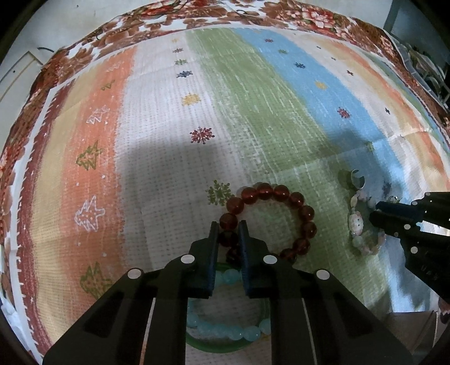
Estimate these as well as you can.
Guess how far the floral blanket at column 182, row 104 is from the lens. Reply in plain English. -> The floral blanket lies at roughly 6.9 inches from the camera.
Estimate the bead at column 228, row 221's real width, not how big it looks in the image. Reply in plain English. -> Width-wise, the bead at column 228, row 221 comes in at 0.5 inches.
Please estimate how far the floral blanket at column 182, row 104 lies from the bead at column 228, row 221. Reply in plain English. -> The Euclidean distance from the floral blanket at column 182, row 104 to the bead at column 228, row 221 measures 5.5 inches.
Camera distance of the bead at column 228, row 221? Reply in plain English. -> The depth of the bead at column 228, row 221 is 4.8 inches.
